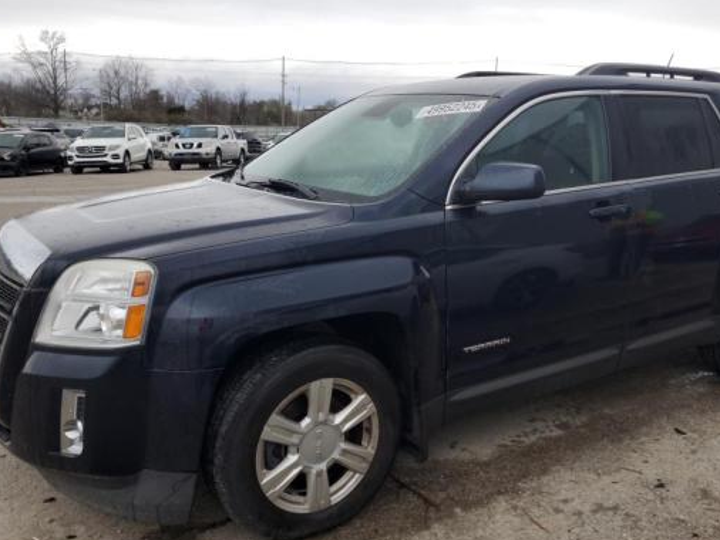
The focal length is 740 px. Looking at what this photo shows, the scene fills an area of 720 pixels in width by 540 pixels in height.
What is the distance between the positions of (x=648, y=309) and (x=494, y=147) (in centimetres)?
128

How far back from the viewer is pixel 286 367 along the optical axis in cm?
270

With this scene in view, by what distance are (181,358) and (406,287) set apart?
901 millimetres

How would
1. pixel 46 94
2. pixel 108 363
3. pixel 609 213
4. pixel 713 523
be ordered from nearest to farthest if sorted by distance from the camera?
pixel 108 363, pixel 713 523, pixel 609 213, pixel 46 94

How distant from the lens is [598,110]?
368 cm

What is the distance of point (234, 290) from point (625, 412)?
8.49 feet

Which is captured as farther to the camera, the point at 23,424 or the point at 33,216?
the point at 33,216

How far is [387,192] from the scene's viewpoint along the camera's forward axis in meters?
3.08

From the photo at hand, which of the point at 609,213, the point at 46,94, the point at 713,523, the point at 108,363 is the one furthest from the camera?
the point at 46,94

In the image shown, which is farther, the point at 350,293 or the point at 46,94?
the point at 46,94

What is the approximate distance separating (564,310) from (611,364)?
549 mm

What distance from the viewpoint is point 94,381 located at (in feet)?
8.21

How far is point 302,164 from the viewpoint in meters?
3.76

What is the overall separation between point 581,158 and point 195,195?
185 centimetres

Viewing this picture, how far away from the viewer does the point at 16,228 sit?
3193 millimetres

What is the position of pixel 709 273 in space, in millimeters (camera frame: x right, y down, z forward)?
(1943, 19, 4057)

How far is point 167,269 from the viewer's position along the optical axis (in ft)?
8.35

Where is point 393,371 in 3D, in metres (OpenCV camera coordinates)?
(0.14, 0.43, 3.11)

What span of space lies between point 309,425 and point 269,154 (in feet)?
6.17

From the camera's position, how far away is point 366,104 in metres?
4.10

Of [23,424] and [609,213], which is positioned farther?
[609,213]

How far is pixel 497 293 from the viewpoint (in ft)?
10.5

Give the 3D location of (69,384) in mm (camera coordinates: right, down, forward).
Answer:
(-969, 383, 2526)
